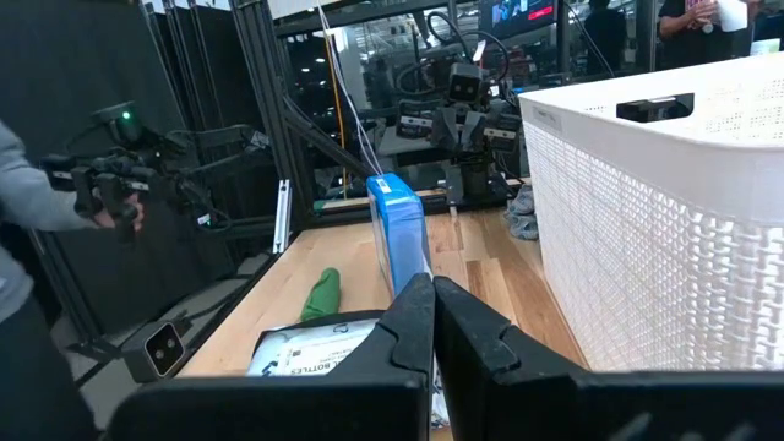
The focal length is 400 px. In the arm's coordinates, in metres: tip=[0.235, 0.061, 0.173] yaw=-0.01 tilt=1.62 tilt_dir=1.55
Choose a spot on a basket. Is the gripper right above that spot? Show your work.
Basket: pixel (659, 191)
Where the gripper would land: below the picture
Error right in the picture ≈ 0.096 m
Error up in the picture ≈ 0.059 m
Picture right, in the arm's axes = (cos(yaw), sin(yaw)) = (cos(-0.01), sin(-0.01)) = (1.000, -0.010)
Picture up, in the arm's axes = (-sin(yaw), cos(yaw)) = (0.010, 1.000)
Move = error right × picture right + error up × picture up = 0.096 × (1.000, -0.010) + 0.059 × (0.010, 1.000) = (0.097, 0.058) m
New position = tip + move = (0.235, 0.061) + (0.097, 0.058) = (0.332, 0.119) m
Length of the move = √(0.097² + 0.058²) = 0.113 m
Lined up (within 0.02 m)? 0.113 ≥ 0.02, so no
